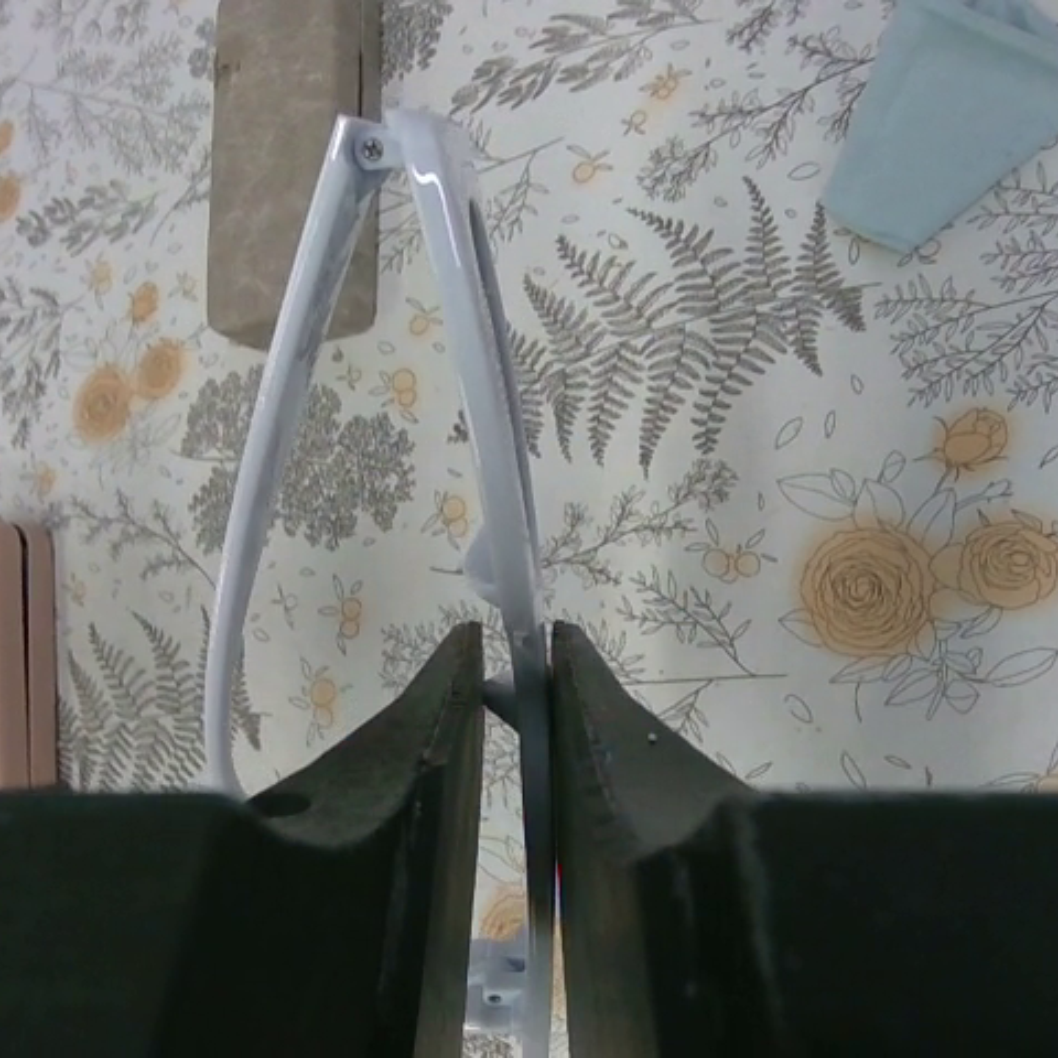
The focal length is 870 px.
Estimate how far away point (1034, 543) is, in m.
0.256
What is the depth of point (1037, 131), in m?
0.260
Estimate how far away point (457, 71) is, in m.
0.363
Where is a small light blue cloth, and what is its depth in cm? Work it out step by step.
Pixel: (981, 82)
Opposite edges: (876, 60), (1004, 174)
Apparent size = √((1004 − 876)² + (174 − 60)²) = 171 px
True size ≈ 5.3 cm
Depth = focal length × true size ÷ apparent size = 870 × 5.3 ÷ 171 = 27.0 cm
